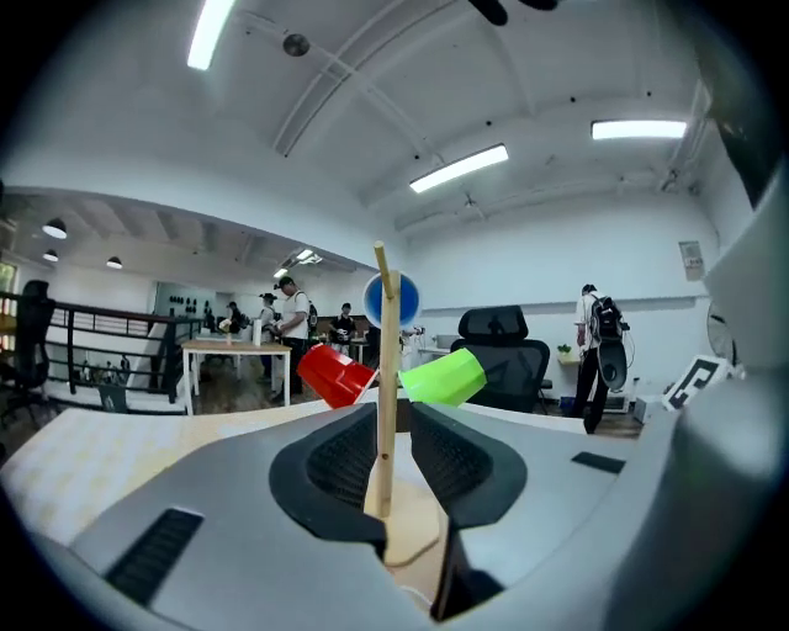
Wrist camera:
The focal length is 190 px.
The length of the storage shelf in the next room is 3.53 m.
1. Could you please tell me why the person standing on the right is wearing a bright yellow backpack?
The backpack is actually black, not yellow.
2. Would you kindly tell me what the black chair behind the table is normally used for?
Sitting on
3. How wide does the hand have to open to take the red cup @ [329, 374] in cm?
5.3cm
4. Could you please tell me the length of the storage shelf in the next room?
The storage shelf in the next room is 3.53 m long.
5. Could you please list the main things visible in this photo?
Cups, a wooden stand, a gripper, office chairs, tables, people, ceiling lights
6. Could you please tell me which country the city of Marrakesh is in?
Marrakesh is in Morocco.
